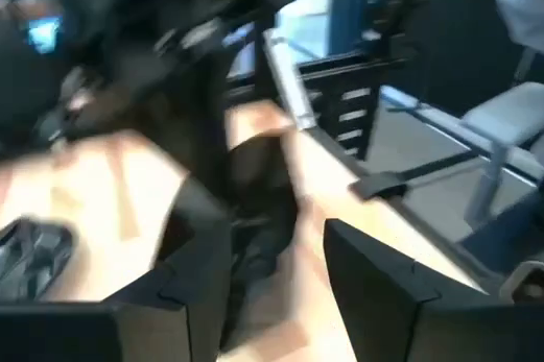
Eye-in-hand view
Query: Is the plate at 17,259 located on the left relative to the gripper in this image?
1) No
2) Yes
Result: 2)
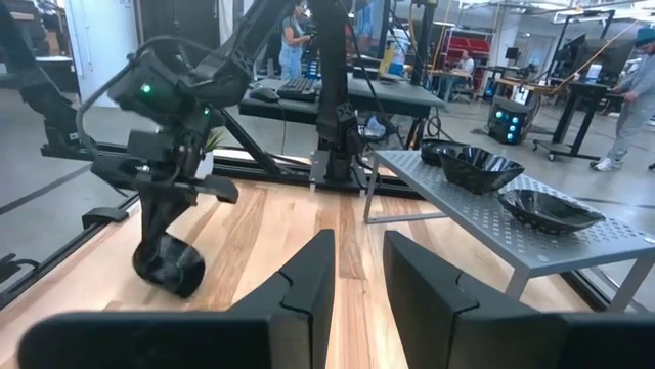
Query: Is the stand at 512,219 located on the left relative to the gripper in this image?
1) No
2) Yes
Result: 1)
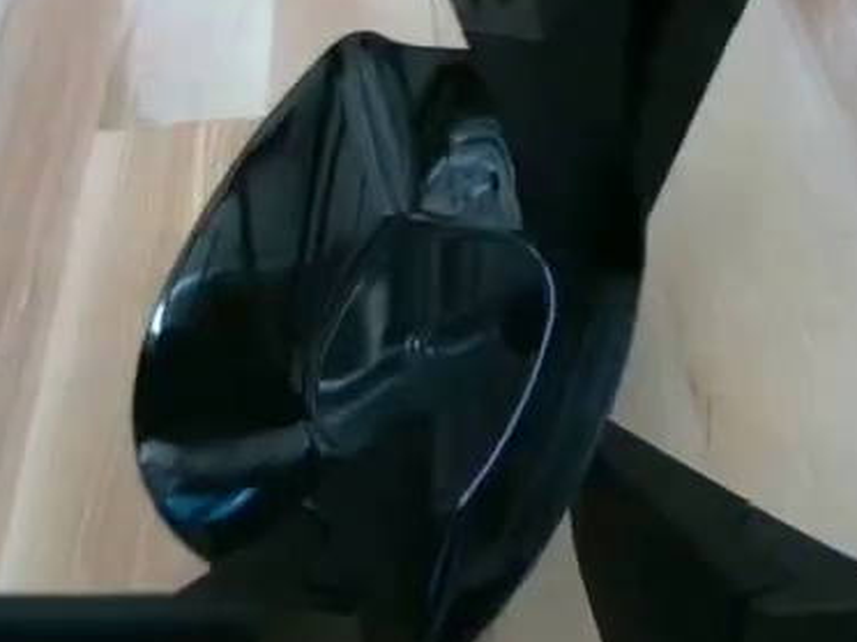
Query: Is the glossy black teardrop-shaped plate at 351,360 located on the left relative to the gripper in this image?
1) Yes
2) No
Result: 1)
